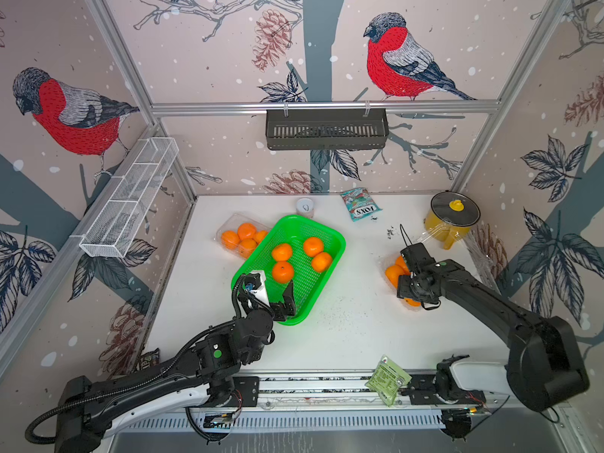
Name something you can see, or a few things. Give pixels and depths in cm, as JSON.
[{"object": "green snack packet", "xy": [386, 381], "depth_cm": 75.4}]
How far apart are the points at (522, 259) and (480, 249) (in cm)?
23.4
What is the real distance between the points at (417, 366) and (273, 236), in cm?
60.4
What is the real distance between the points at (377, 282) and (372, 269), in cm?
4.8
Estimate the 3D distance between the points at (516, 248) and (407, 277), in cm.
38.4
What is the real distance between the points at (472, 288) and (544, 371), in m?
0.16
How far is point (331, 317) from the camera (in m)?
0.88
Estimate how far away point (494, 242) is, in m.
0.99
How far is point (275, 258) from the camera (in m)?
0.97
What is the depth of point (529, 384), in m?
0.42
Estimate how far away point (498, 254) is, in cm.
97.3
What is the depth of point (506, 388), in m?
0.49
